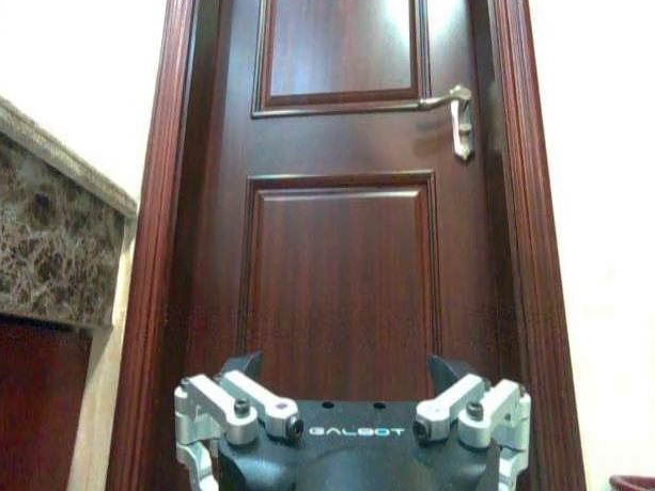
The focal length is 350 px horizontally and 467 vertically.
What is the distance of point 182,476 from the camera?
2.289 ft

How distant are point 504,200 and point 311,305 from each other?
416mm

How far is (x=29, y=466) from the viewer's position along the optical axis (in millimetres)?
554

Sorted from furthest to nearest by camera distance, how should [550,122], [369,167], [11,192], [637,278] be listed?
1. [369,167]
2. [550,122]
3. [637,278]
4. [11,192]

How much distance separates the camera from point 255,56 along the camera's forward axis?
920 mm

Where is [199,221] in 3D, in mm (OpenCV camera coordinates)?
(-303, -42, 825)

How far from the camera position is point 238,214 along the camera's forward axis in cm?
82.4

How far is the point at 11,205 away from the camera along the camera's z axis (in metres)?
0.504

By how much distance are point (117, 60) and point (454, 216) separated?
814mm

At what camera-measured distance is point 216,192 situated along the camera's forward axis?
2.769 feet

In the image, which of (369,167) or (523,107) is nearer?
(523,107)

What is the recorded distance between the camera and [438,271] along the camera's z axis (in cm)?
73.1

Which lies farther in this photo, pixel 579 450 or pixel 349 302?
pixel 349 302

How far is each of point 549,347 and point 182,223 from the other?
2.385 feet

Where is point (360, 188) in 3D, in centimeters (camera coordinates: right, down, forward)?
(7.5, -9.7, 79.8)

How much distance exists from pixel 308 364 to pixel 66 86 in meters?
0.746

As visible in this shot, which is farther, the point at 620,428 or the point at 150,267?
the point at 150,267

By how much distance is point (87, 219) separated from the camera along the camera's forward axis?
2.086 ft

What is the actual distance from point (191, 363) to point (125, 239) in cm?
23.9

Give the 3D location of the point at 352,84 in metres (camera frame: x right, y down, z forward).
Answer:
(0.060, -0.298, 0.865)

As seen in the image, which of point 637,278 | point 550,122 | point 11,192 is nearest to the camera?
point 11,192

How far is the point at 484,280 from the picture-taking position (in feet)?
2.333

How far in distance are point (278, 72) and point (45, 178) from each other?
0.537 metres
